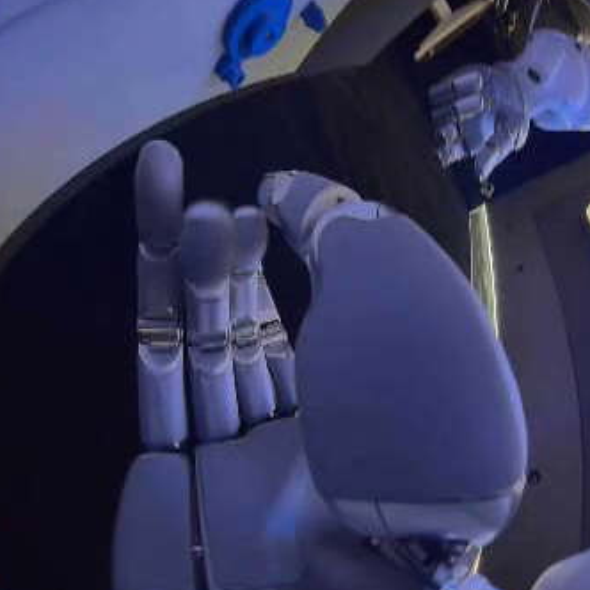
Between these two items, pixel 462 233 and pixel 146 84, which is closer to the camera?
pixel 146 84

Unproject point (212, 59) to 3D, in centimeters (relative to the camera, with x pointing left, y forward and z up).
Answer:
(7.0, 15.1, 14.9)

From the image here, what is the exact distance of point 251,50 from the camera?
0.147m

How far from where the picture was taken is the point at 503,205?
5.741 ft

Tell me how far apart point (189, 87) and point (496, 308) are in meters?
2.049

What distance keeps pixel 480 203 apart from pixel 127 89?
112.31 inches

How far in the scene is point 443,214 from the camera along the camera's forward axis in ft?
4.973

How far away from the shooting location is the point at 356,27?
0.277 meters

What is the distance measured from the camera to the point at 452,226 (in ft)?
5.221

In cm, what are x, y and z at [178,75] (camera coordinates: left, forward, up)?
(9.0, 13.9, 12.8)

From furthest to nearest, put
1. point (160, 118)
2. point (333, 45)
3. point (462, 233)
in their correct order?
point (462, 233)
point (333, 45)
point (160, 118)

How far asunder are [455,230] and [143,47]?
2099 mm

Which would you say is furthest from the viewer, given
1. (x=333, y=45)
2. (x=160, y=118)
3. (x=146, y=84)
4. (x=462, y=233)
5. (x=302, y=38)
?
(x=462, y=233)

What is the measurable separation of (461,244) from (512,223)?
64.6 cm

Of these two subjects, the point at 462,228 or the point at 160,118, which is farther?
the point at 462,228

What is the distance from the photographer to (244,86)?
0.763ft

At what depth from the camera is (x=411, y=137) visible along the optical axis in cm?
137.7

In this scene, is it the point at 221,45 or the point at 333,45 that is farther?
the point at 333,45

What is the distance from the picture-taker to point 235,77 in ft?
0.544

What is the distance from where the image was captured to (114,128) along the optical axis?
0.419ft

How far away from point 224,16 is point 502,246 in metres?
2.377

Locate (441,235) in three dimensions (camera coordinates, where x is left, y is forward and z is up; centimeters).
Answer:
(-98.7, 141.5, 31.5)
